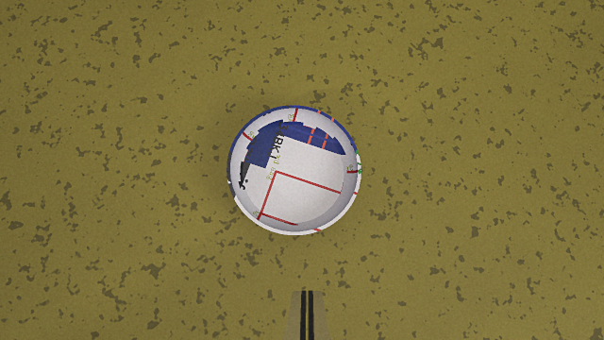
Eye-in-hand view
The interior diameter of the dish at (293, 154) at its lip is 6.0cm.
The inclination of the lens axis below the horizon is 75 degrees.
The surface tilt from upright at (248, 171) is 90 degrees.
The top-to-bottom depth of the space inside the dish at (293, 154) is 0.9cm.
